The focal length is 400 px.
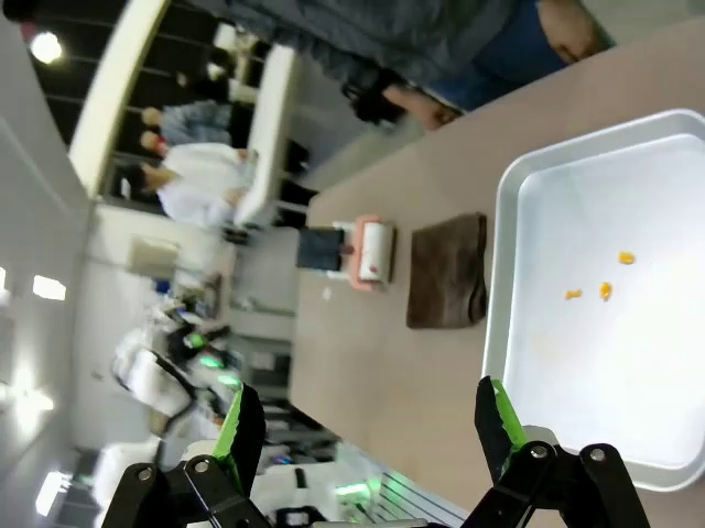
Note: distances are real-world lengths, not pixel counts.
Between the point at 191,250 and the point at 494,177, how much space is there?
555.4cm

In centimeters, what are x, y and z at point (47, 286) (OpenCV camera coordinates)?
(-321.0, 15.5, 336.4)

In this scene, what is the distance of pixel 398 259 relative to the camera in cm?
72.7

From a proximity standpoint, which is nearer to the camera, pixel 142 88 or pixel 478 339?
pixel 478 339

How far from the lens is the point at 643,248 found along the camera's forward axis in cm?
32.6

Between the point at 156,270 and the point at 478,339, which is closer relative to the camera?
the point at 478,339

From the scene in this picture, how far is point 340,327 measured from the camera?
0.892m

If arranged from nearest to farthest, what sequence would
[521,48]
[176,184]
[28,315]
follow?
1. [521,48]
2. [176,184]
3. [28,315]

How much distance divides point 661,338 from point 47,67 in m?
6.730

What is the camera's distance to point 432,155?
0.676m

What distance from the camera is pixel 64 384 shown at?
3.984m

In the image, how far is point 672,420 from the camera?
0.264 m

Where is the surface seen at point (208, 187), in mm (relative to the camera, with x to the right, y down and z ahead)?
(-867, -507, 2277)

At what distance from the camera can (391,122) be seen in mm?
2401

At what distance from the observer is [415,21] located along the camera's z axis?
0.515 m

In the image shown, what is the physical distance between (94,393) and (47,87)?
14.412ft

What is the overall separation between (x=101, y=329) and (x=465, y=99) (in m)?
5.544

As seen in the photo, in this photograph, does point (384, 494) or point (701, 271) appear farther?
point (384, 494)

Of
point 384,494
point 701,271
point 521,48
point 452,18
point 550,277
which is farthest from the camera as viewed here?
point 384,494

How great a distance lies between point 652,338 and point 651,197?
140 mm

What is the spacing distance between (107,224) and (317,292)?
519.2 centimetres

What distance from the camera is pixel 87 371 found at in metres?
4.549

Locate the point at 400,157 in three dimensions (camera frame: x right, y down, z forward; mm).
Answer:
(94, -226, 772)
